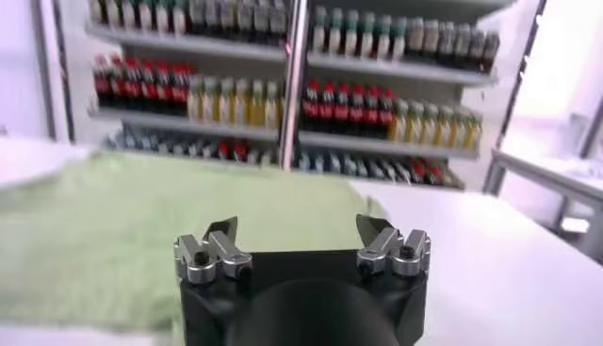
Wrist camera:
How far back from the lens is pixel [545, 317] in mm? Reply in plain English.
Relative to the camera, pixel [545, 317] sits at a depth of 293 mm.
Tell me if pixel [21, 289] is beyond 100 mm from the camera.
yes
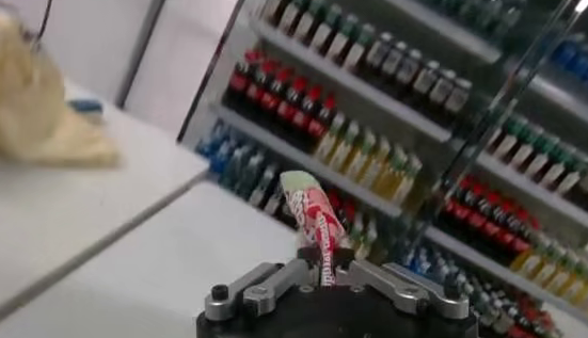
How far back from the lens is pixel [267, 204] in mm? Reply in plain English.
Relative to the camera, pixel [267, 204] sits at a depth of 1506 mm.
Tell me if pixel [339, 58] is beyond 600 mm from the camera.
yes
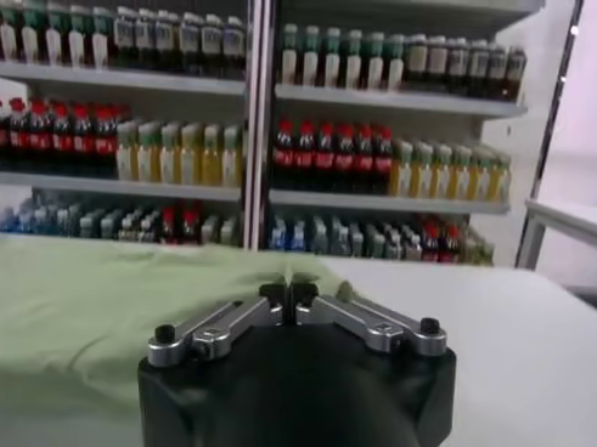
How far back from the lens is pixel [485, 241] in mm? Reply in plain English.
Relative to the camera, pixel [485, 241] sits at a depth of 1529 mm.
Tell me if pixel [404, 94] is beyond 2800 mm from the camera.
no
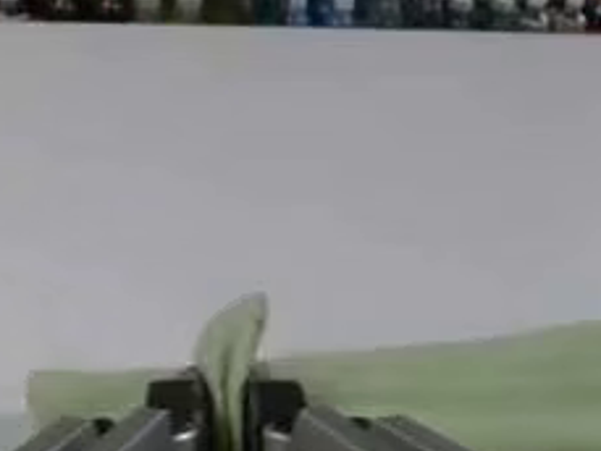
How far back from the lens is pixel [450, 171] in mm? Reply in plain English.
Relative to the camera, pixel [450, 171] sits at a depth of 439 mm.
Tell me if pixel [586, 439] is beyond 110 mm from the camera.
yes
